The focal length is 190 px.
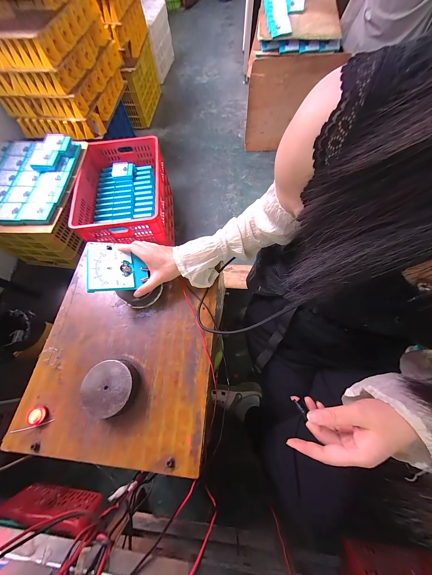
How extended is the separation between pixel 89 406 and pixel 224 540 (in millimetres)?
708

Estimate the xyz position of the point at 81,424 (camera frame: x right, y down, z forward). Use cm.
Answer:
(-24.7, 25.3, 35.9)

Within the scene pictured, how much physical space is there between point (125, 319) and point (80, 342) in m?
0.101

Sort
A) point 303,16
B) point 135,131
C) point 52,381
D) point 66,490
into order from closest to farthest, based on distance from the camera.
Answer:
point 52,381 → point 66,490 → point 303,16 → point 135,131

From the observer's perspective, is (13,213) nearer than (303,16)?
Yes

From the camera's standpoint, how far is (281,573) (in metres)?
0.517

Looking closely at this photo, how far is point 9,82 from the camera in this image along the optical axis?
0.852m

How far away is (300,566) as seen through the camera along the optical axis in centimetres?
58.9

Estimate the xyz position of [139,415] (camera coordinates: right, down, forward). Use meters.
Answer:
(-0.143, 0.239, 0.363)

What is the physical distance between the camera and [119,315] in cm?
43.9

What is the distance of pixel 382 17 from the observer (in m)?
1.029

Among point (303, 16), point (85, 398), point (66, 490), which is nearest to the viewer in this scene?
point (85, 398)

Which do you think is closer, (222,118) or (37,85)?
(37,85)

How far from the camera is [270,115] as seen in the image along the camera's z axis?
1.316m

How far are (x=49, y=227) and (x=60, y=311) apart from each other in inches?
24.84

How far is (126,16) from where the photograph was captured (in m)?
1.105

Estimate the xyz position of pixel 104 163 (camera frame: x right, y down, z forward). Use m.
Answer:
(-0.647, -0.724, 1.131)

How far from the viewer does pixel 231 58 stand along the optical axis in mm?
1862

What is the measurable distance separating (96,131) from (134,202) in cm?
42.1

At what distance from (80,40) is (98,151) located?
44.3cm

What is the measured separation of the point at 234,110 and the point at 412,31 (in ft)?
3.558

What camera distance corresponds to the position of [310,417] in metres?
0.253

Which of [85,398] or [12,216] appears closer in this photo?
[85,398]
